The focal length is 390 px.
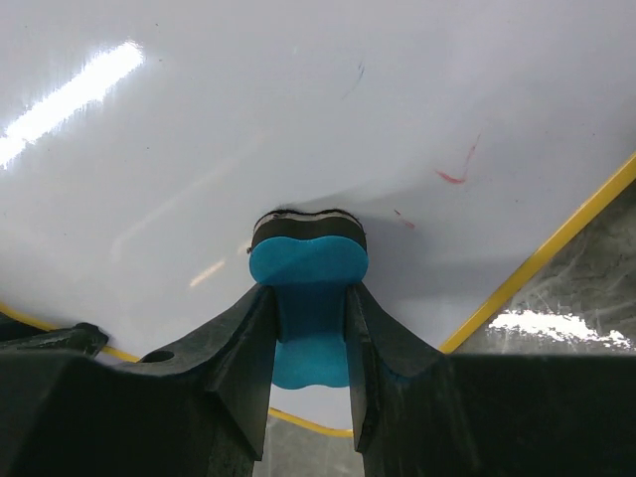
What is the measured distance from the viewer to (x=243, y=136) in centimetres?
13.3

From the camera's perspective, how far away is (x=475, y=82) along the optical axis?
4.69 inches

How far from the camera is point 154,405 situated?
32 mm

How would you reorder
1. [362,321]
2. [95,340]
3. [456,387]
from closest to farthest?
[456,387]
[362,321]
[95,340]

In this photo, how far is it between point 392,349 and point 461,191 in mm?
78

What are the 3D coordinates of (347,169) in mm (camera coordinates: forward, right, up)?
(136, 8, 23)

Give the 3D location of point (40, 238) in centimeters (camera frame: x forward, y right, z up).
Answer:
(16.6, -12.3, -0.1)

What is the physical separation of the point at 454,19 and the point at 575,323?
0.381ft

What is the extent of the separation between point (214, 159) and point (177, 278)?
2.42 inches

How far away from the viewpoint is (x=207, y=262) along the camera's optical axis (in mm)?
164

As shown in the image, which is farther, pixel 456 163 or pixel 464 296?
pixel 464 296

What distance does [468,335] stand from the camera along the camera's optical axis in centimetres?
17.5

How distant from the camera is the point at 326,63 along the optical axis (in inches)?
4.67

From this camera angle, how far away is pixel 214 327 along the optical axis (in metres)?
0.092

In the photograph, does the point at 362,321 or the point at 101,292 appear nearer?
the point at 362,321

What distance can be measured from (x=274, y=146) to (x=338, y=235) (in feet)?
0.132

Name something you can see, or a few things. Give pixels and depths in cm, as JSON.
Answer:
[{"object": "blue eraser", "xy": [308, 263], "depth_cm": 12.1}]

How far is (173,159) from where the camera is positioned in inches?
5.48
